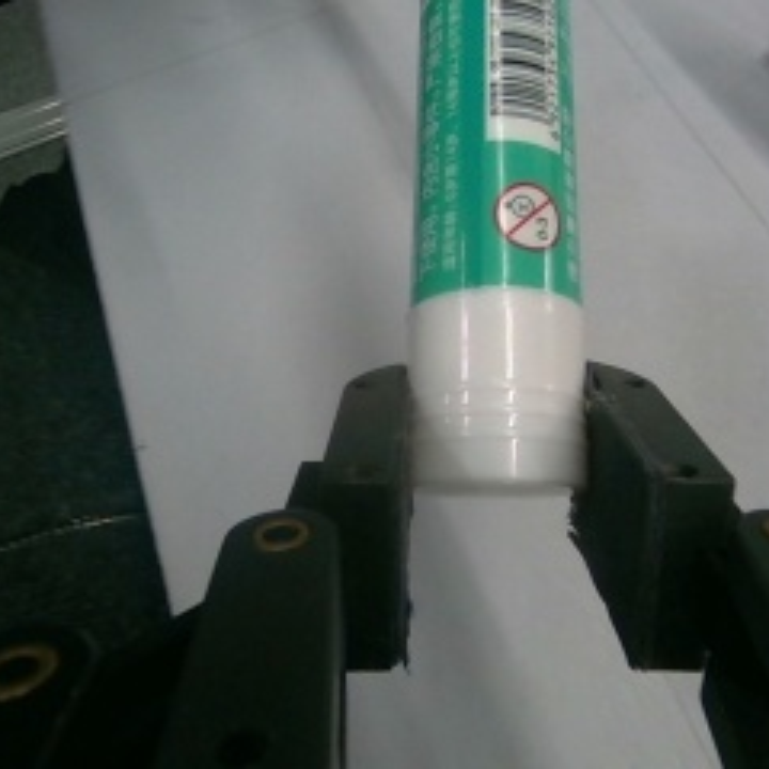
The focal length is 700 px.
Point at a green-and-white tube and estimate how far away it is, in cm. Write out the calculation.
Position in the image: (495, 315)
Edges: (414, 243), (575, 243)
Span in the image = 575 - 414 = 161 px
Actual span ≈ 2.3 cm
Depth = focal length * actual span / span in the image = 700 * 2.3 / 161 = 10.0 cm
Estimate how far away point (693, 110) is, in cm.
23.3
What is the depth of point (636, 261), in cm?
21.1
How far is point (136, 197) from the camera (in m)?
0.241
